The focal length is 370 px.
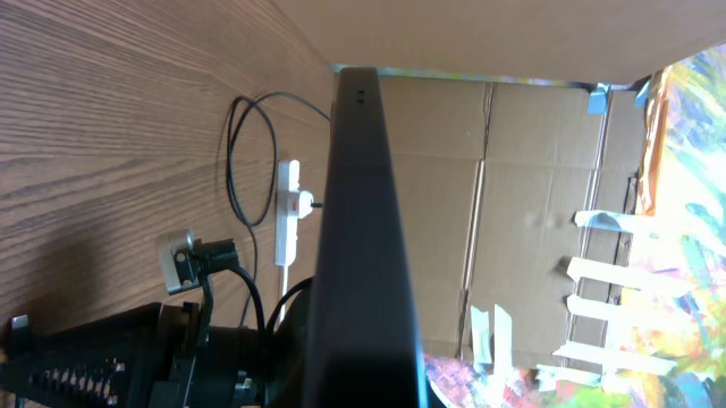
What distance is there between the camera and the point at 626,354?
3.461 feet

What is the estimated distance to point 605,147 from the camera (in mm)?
989

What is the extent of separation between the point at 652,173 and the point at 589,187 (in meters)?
0.165

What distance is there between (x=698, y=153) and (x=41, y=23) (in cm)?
132.3

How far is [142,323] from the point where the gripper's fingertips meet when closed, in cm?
22.6

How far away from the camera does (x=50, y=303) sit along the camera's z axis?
26.6cm

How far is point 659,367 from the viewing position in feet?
3.450

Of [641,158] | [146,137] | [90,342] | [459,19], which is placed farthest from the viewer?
[641,158]

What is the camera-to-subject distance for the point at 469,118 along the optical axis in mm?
1029

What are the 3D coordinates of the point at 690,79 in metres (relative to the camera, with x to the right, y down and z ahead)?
(0.845, -0.323, 0.945)

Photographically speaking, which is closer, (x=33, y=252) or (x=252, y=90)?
(x=33, y=252)

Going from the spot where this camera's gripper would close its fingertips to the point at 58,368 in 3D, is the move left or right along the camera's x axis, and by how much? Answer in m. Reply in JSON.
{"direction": "left", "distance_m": 0.187}

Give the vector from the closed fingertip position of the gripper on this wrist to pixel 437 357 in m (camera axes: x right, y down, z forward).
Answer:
(0.225, 0.435, 1.030)

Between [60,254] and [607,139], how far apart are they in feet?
3.790

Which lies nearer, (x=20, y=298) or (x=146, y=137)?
(x=20, y=298)

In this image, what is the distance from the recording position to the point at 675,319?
3.383 feet

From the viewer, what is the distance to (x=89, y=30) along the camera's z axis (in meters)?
0.276

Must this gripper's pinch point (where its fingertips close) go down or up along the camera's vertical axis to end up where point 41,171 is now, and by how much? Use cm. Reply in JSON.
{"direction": "up", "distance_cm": 5.6}

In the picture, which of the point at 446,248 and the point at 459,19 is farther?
the point at 446,248

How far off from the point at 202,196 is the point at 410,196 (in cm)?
71.1

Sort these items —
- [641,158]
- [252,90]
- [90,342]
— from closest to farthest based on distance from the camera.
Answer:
[90,342] → [252,90] → [641,158]

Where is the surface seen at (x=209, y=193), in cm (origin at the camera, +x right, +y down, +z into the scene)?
(-19.6, -1.4, 46.5)

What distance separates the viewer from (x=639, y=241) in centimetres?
101.2

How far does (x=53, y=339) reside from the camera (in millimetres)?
241

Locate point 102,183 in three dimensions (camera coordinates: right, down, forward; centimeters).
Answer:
(-21.5, -1.8, 30.1)

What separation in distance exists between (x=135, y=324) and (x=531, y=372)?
0.263 metres

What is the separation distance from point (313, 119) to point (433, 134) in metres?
0.357
